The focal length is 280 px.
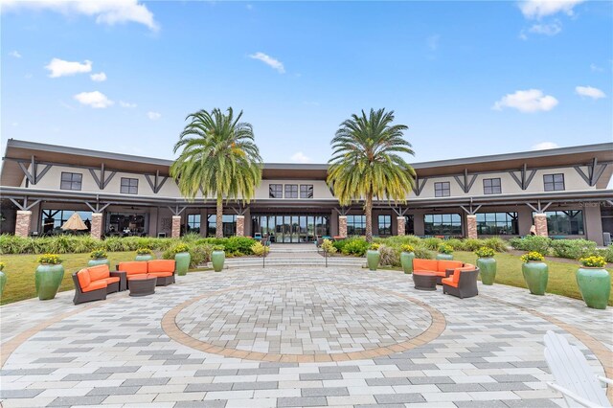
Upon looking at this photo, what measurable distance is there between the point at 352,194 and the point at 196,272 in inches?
489

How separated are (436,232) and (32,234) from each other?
38.9 metres

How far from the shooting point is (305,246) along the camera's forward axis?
26578 millimetres

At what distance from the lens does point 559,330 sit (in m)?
5.99

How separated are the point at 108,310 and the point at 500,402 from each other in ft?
28.2

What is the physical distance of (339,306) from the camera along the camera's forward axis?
7.77 m

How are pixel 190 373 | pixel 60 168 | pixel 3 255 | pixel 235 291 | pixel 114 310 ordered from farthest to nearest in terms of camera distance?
pixel 60 168
pixel 3 255
pixel 235 291
pixel 114 310
pixel 190 373

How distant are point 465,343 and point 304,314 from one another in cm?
354

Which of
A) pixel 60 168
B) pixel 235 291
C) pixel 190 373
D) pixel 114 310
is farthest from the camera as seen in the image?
pixel 60 168

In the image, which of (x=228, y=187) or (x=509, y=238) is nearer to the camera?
(x=228, y=187)

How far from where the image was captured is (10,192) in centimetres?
2092

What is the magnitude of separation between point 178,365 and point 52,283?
7.22 meters

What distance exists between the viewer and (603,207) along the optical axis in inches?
1078

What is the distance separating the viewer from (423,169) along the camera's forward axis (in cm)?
2897

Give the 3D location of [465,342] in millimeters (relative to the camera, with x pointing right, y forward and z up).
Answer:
(3012, 5273, -2614)

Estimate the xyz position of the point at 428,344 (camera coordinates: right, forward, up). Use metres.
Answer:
(2.27, 5.20, -2.61)

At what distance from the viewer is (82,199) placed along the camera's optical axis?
23.5 metres

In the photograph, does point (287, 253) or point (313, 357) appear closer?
point (313, 357)

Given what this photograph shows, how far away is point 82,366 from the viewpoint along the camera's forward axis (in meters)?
4.28

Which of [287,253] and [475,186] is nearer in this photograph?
[287,253]

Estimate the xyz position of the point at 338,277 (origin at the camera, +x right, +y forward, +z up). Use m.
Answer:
(1.46, 12.74, -3.34)

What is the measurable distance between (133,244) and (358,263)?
1628 cm

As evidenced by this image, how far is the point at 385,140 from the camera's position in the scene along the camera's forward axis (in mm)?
21688
